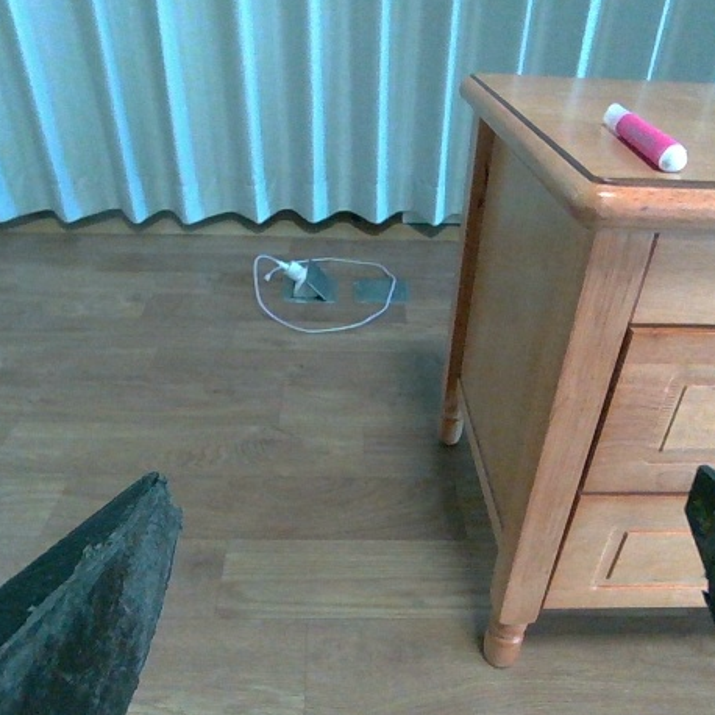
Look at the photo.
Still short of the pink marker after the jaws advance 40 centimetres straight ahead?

no

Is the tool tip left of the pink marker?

yes

